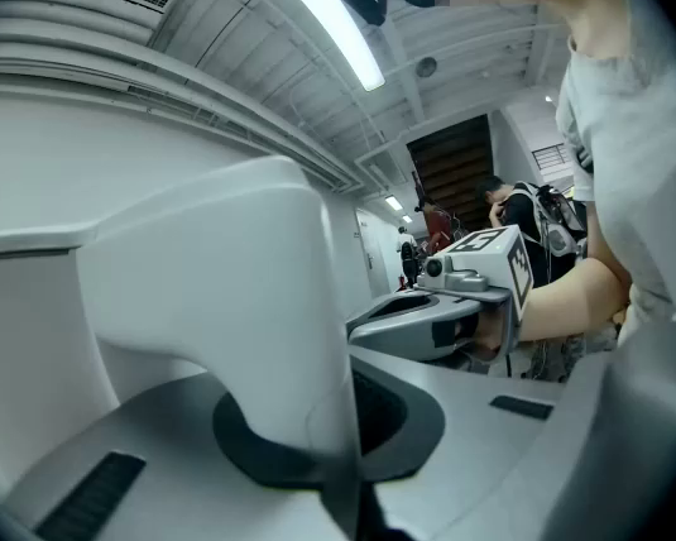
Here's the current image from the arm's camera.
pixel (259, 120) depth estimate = 115.5 centimeters
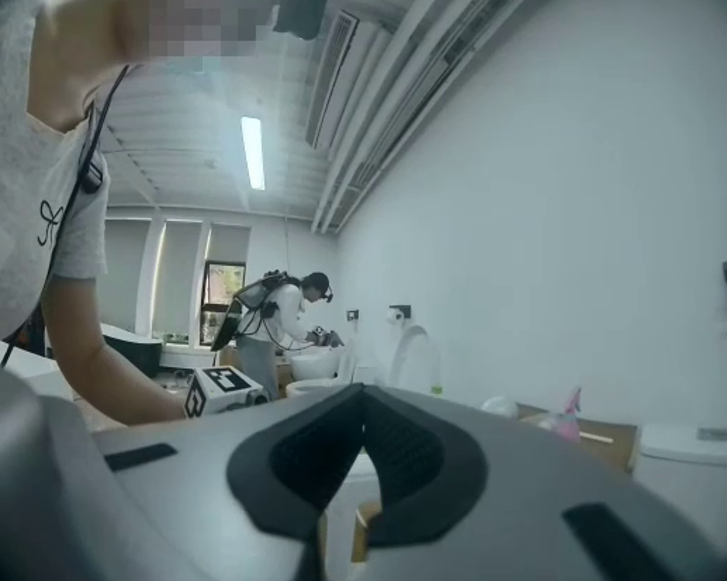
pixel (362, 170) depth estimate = 178.4 centimeters
